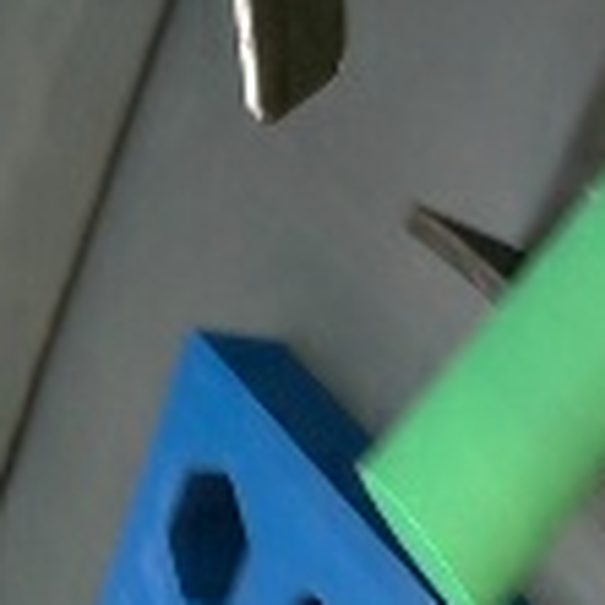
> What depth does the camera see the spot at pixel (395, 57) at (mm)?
Depth: 348 millimetres.
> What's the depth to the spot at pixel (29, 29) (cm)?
Its depth is about 43 centimetres.
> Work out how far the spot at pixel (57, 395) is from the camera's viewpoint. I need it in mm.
Its depth is about 473 millimetres.
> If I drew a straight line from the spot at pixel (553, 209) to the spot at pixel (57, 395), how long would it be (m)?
They're about 0.29 metres apart.
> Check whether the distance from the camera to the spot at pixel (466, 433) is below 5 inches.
No.
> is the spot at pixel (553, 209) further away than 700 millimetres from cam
No.
